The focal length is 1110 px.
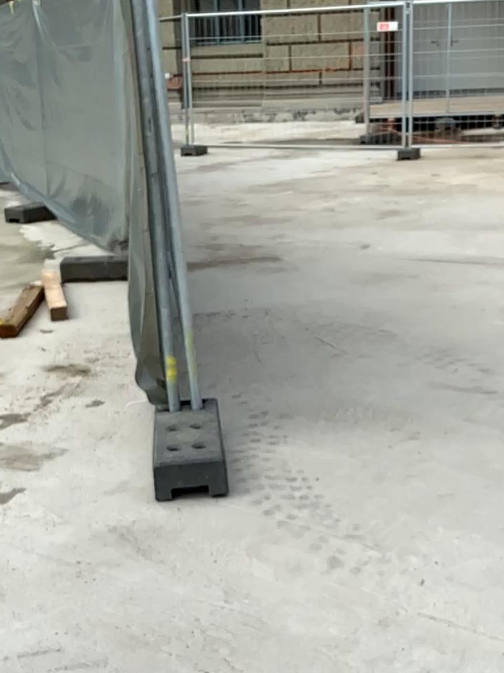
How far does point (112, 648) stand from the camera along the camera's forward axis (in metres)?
2.75

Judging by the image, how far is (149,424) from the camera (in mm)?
4099

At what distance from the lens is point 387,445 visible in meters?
4.09

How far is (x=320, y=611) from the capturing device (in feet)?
9.56

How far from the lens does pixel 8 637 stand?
2809mm

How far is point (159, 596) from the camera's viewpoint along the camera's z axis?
3.02 meters

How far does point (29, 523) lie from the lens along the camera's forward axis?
3499mm
